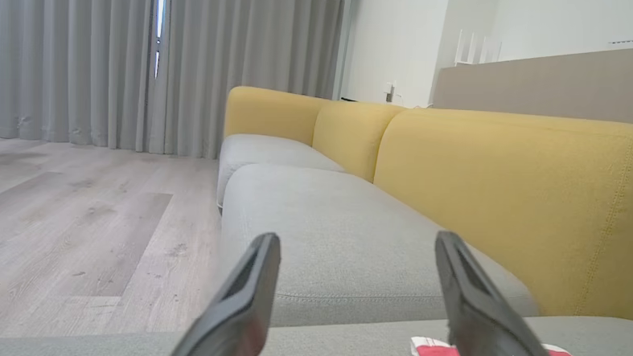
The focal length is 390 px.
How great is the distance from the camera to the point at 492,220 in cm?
91.2

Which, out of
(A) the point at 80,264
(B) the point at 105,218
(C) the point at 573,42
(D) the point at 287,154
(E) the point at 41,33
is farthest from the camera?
(E) the point at 41,33

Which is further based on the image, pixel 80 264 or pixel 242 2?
pixel 242 2

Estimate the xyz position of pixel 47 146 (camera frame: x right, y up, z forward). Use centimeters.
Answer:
(-195.6, 22.2, 304.9)

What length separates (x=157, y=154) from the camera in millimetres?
3331

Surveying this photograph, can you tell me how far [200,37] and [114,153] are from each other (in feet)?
3.750

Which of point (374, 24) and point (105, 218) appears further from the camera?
point (374, 24)

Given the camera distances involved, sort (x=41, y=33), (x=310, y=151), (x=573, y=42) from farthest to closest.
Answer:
(x=41, y=33), (x=310, y=151), (x=573, y=42)

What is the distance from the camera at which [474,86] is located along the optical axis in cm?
159.1

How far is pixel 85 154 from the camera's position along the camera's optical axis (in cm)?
297.4

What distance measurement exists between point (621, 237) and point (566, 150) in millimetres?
202

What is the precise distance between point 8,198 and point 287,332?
6.288 ft

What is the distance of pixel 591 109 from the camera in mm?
1036

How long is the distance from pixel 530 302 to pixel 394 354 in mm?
467

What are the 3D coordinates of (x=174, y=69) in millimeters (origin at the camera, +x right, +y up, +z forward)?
(-1131, 868, 3374)

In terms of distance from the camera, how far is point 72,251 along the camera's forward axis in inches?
54.13

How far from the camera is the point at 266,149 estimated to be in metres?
2.079

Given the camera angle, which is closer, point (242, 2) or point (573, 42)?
point (573, 42)

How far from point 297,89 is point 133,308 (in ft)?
9.147

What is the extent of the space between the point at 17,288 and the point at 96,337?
0.959 metres

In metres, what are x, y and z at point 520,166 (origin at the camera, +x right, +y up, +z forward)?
(0.464, 0.027, 0.858)

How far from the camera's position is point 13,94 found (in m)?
3.143

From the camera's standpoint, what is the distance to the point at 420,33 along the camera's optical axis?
6.837 feet
